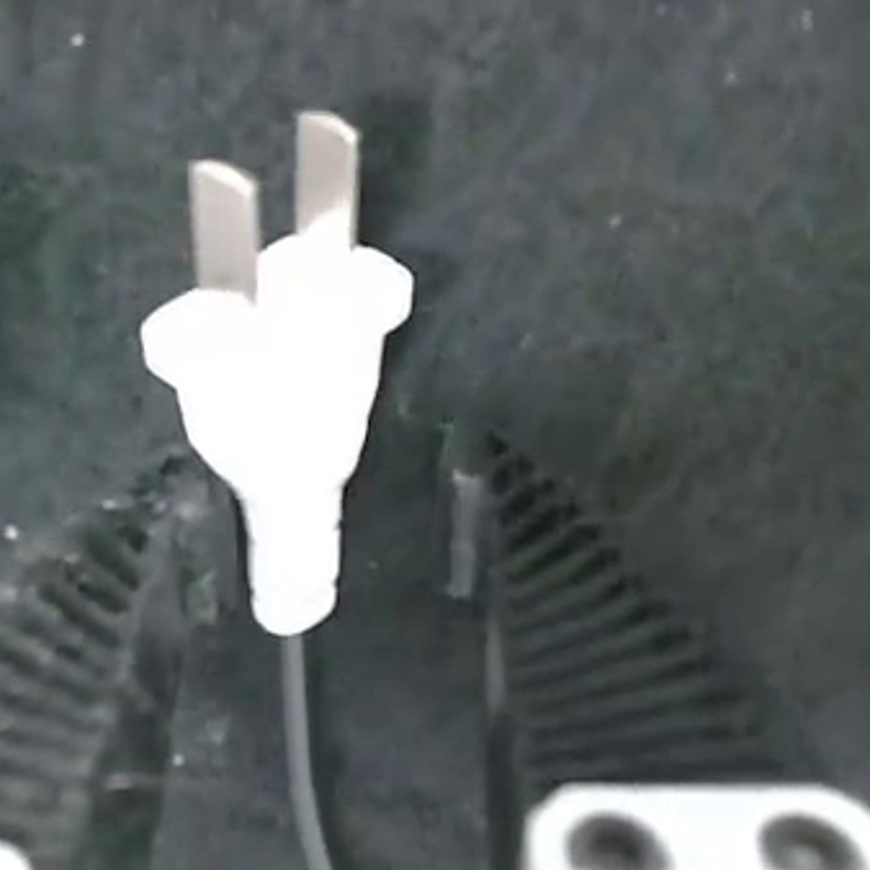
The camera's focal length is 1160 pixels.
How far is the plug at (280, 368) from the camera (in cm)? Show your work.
True size: about 2.2 cm
Opposite edges: (143, 333), (375, 393)
Size in pixels = sqrt((375 - 143)^2 + (393 - 333)^2) = 240 px
Distance = focal length * true size / size in pixels = 1160 * 2.2 / 240 = 10.6 cm
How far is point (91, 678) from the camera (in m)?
0.093
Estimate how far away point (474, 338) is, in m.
0.115
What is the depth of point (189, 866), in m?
0.137
